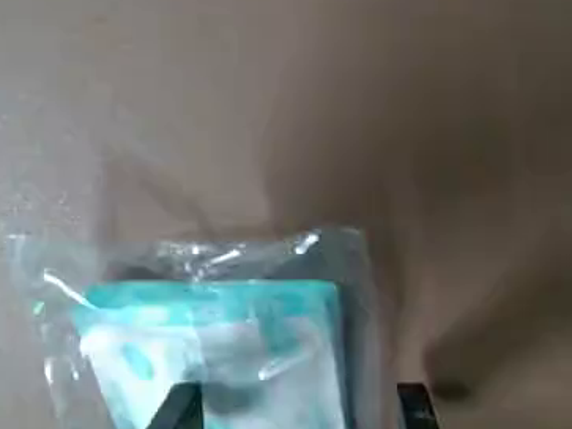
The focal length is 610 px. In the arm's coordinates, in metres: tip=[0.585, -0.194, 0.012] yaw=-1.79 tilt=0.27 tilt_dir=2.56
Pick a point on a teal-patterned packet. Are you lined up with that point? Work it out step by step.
Teal-patterned packet: at (230, 404)
Spot straight below the gripper: (304, 396)
Error right in the image ≈ -0.019 m
Error up in the image ≈ -0.001 m
Image right, in the arm's axes = (cos(yaw), sin(yaw)) = (cos(-1.79), sin(-1.79)) = (-0.217, -0.976)
Image up, in the arm's axes = (-sin(yaw), cos(yaw)) = (0.976, -0.217)
Move = error right · image right + error up · image up = -0.019 · (-0.217, -0.976) + (-0.001) · (0.976, -0.217) = (0.003, 0.019) m
Target = tip + move = (0.585, -0.194) + (0.003, 0.019) = (0.588, -0.175) m
Distance to move = √(0.003² + 0.019²) = 0.019 m
Lined up (within 0.02 m)? 0.019 < 0.02, so yes
